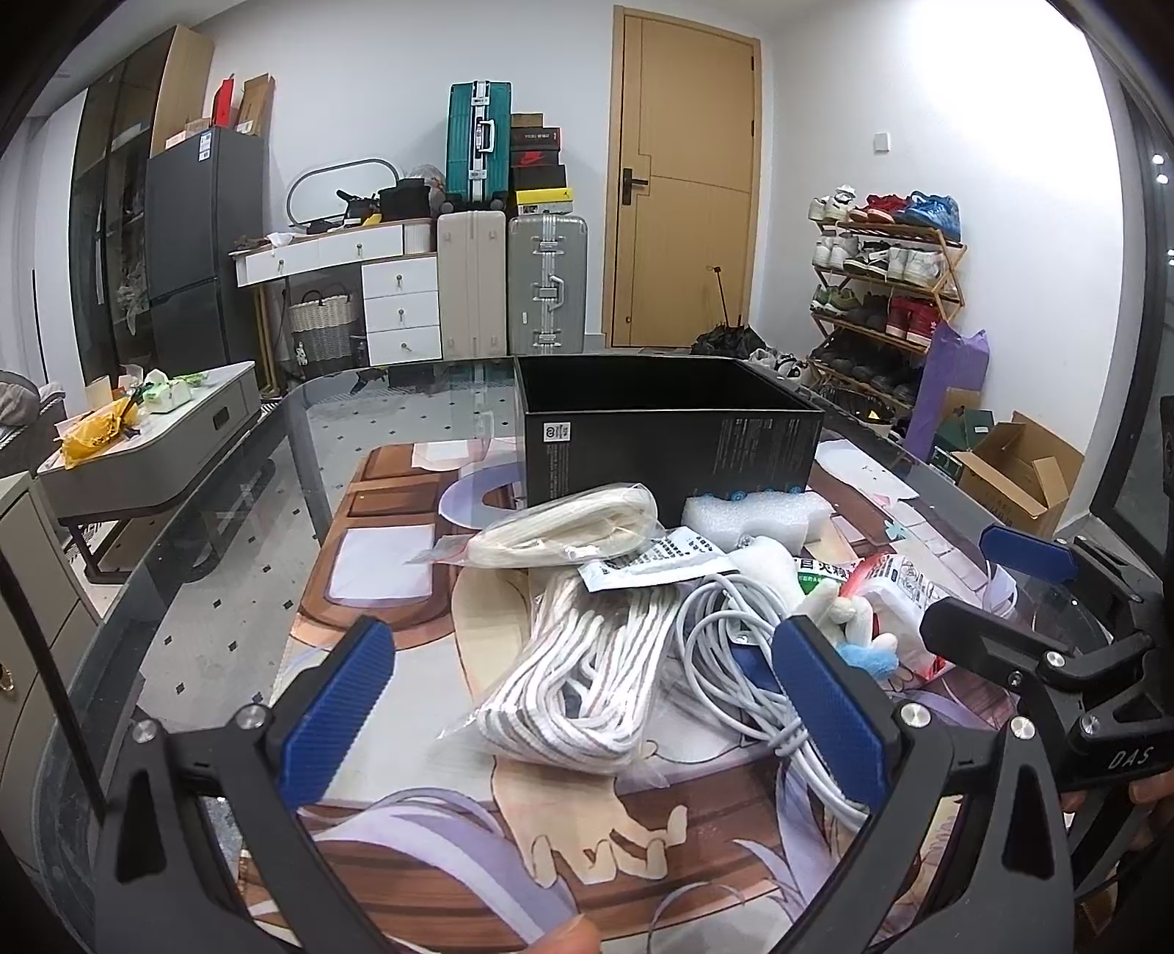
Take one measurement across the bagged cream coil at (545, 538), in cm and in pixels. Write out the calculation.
True size ≈ 2.7 cm
Opposite edges: (536, 506), (553, 567)
Apparent size = √((553 − 536)² + (567 − 506)²) = 63 px
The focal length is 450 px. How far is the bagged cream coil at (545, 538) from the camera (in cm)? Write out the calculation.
Depth = focal length × true size ÷ apparent size = 450 × 2.7 ÷ 63 = 19.3 cm
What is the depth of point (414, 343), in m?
1.86
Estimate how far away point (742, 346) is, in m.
2.27
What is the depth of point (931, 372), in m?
1.12
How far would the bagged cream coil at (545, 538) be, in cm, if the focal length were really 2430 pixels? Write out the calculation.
Depth = focal length × true size ÷ apparent size = 2430 × 2.7 ÷ 63 = 104.1 cm
